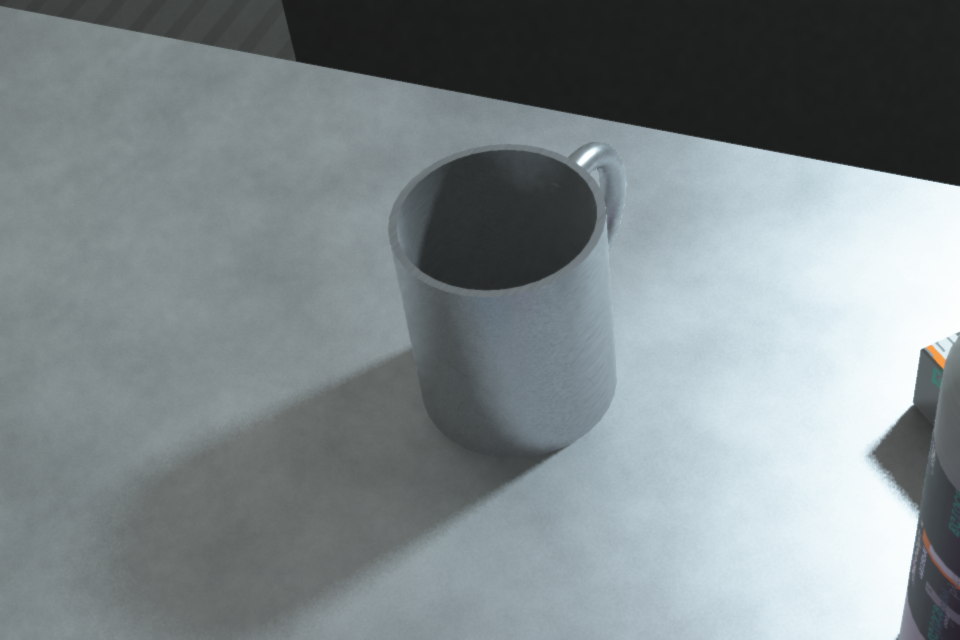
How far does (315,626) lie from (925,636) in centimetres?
20.0

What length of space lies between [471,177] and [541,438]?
9.7 centimetres

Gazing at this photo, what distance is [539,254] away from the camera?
59.5cm

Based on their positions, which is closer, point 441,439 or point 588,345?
point 588,345

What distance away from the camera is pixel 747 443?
568 mm

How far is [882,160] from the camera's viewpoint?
1.054m

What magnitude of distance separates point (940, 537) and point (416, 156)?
33.2 centimetres

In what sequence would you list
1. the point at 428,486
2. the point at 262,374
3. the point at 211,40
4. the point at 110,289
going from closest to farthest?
the point at 428,486 → the point at 262,374 → the point at 110,289 → the point at 211,40

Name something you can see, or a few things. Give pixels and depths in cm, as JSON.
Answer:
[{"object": "mug", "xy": [522, 338], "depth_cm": 52.7}]

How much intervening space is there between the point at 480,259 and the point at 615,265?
0.066 m

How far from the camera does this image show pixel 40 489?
0.588 m

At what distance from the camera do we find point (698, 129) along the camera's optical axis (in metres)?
1.099

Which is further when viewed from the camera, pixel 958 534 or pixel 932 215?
pixel 932 215

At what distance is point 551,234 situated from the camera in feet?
1.916

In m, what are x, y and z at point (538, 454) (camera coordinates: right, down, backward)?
(0.021, 0.049, -0.574)

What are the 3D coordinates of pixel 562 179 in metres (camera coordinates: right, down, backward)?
(0.029, -0.050, -0.558)

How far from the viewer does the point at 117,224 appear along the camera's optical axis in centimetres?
68.3

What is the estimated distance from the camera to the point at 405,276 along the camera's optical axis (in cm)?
52.9
